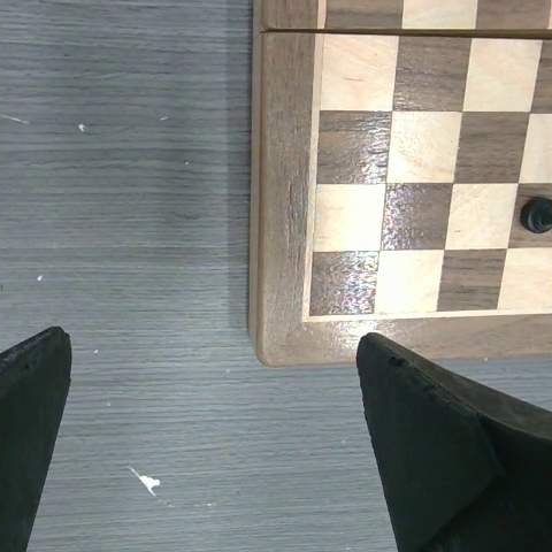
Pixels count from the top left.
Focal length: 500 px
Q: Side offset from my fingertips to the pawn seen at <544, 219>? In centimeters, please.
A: 14.5 centimeters right
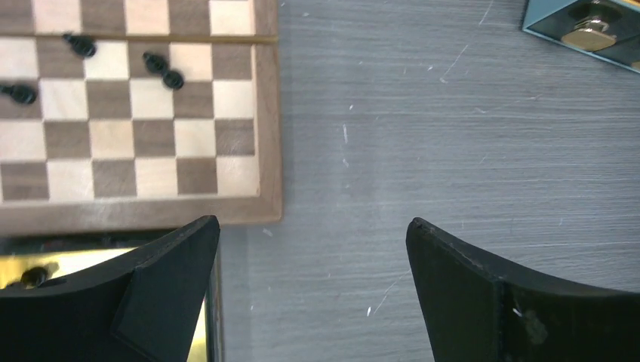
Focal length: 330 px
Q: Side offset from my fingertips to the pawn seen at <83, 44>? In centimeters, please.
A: 16.5 centimeters left
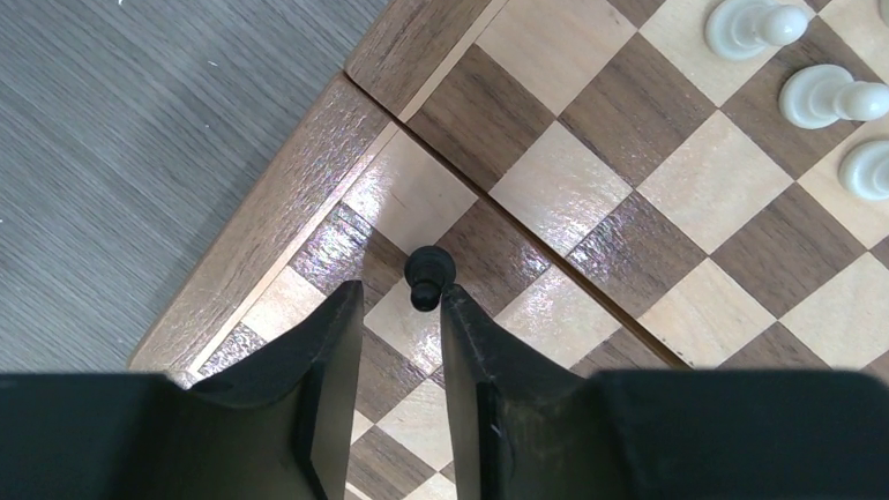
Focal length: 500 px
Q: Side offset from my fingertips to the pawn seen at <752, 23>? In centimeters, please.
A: 8.8 centimeters right
